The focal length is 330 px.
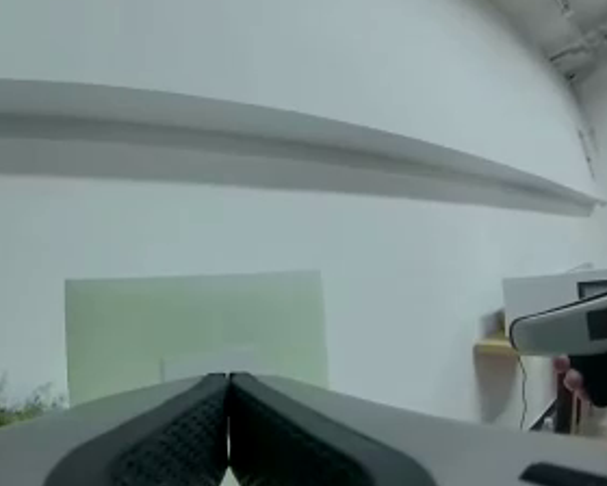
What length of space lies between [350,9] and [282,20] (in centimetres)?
36.4

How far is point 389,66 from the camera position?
42.14 inches

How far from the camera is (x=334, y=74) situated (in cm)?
89.5

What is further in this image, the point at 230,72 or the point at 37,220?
the point at 230,72

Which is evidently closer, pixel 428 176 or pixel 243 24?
pixel 243 24

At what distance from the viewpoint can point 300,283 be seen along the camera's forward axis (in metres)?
0.327

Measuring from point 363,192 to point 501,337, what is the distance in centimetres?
92.8

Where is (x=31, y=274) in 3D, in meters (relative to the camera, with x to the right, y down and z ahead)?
(-0.557, 0.080, 0.530)

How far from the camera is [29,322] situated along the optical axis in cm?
51.5

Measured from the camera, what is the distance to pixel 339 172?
1065mm

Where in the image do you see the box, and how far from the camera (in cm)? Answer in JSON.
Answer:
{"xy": [207, 363], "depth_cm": 25.7}

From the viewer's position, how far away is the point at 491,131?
1458 millimetres

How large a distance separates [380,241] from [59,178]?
969 mm

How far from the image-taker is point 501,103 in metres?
1.658

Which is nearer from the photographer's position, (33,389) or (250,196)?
(33,389)

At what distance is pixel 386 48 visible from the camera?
1.093 m

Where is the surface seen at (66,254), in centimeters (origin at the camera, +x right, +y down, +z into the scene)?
(-50.0, 3.6, 57.8)

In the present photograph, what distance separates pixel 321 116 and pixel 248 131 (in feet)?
0.669
